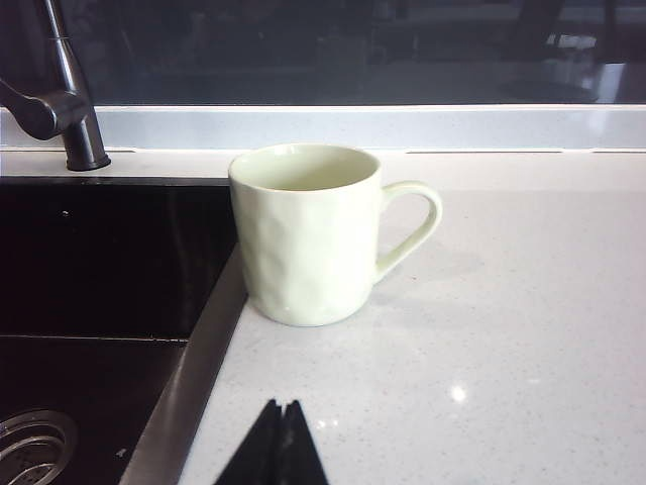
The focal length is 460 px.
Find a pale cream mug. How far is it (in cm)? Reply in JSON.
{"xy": [304, 237], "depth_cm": 24.2}
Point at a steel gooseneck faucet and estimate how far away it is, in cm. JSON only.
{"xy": [61, 91], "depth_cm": 50.7}
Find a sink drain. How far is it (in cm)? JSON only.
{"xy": [30, 445], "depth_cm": 21.9}
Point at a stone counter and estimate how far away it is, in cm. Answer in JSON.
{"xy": [485, 345], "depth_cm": 26.4}
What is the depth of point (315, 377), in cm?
24.1
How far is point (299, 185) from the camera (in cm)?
30.3
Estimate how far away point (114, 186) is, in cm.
46.8
